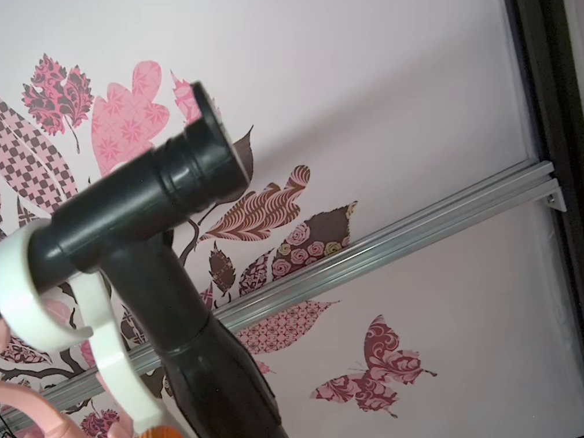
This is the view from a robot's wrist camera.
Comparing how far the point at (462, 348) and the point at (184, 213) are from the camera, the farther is the point at (462, 348).
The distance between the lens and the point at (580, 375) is 71.7 centimetres.
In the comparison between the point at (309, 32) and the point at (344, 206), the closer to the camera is the point at (309, 32).
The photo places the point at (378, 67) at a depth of 50.8 centimetres.
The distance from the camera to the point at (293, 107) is 50.2 centimetres.
